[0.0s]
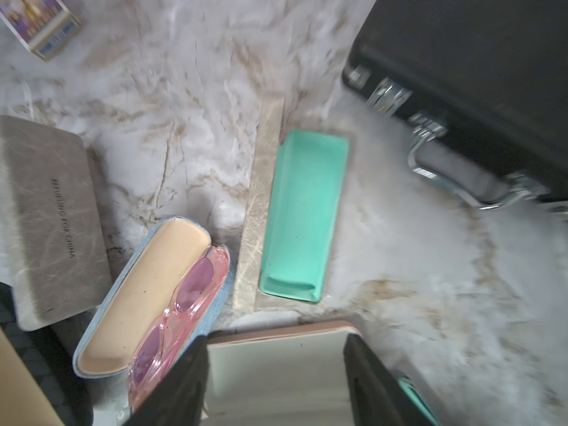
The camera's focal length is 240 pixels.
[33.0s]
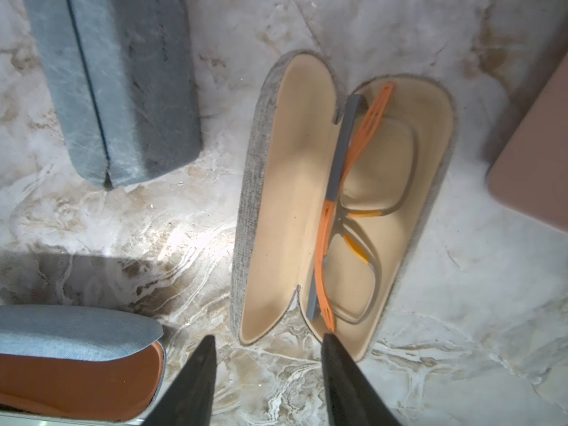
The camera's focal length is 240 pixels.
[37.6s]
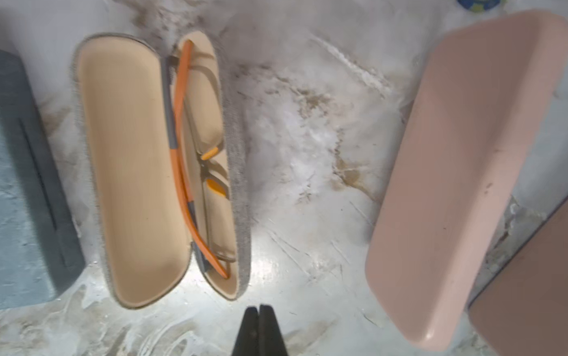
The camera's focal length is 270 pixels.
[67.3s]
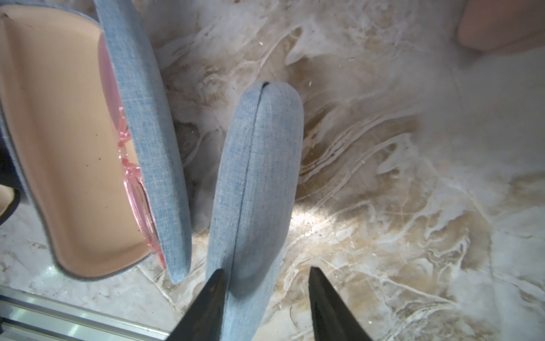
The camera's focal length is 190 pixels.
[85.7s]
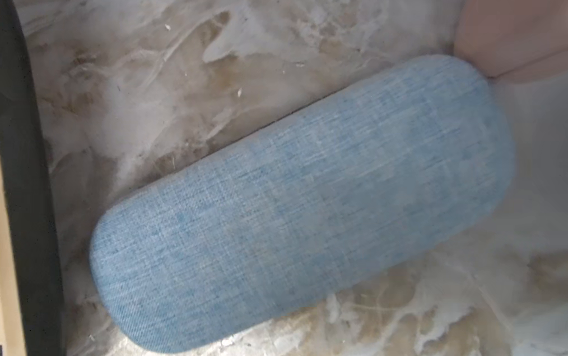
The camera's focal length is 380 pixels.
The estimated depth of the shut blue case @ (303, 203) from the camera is 5.2 in.
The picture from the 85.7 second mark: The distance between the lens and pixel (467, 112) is 5.8 in.
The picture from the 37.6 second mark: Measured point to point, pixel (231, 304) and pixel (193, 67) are 6.9 in apart.
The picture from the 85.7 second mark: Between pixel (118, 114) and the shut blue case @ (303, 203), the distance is 3.5 in.
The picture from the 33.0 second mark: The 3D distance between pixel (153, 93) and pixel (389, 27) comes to 5.1 in.
